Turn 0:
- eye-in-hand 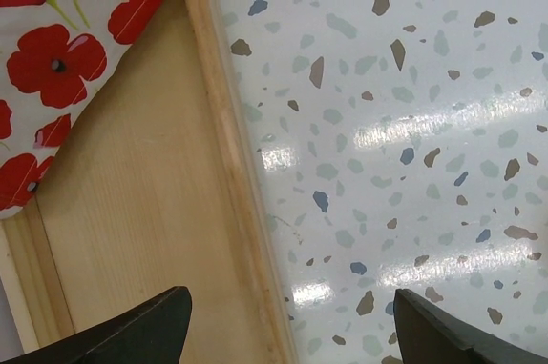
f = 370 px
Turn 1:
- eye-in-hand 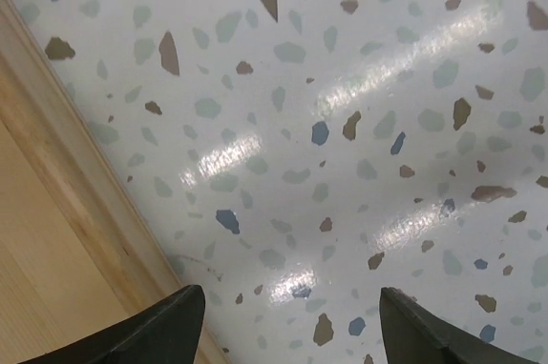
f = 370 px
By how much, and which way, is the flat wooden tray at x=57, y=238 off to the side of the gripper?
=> 17.3 cm to the left
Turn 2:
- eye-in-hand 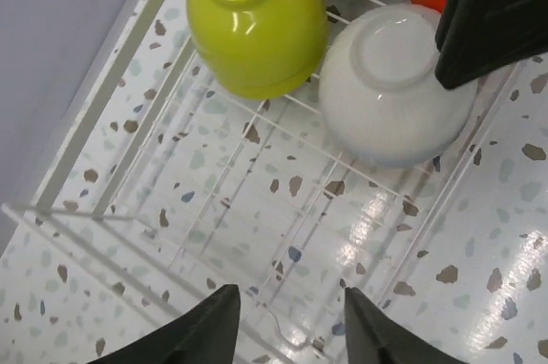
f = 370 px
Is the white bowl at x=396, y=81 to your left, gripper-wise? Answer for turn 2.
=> no
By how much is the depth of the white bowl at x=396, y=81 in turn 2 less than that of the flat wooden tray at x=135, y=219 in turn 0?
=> 12.9 cm
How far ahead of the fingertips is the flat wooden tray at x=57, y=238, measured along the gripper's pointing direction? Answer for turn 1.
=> roughly 9.2 cm
